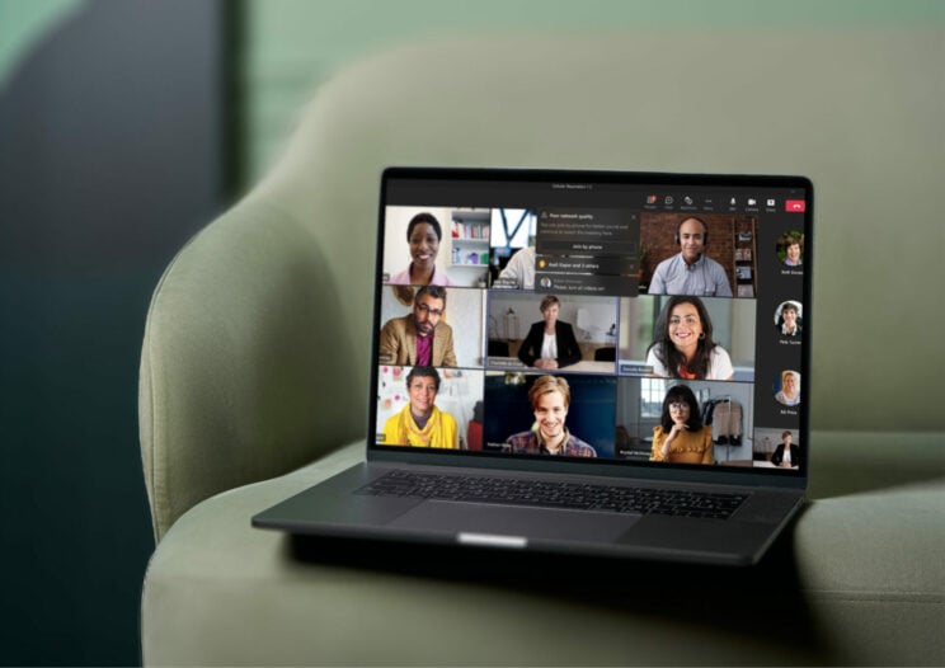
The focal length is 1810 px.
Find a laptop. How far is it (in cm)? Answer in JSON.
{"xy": [581, 366], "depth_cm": 141.7}
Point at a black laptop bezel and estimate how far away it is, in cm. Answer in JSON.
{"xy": [598, 464], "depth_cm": 140.5}
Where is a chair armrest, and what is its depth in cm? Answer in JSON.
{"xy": [245, 361], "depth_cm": 150.2}
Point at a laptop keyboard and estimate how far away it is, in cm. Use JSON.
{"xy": [554, 493], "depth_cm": 133.1}
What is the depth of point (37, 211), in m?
1.96
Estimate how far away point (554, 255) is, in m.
1.43
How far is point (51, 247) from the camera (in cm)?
196.2
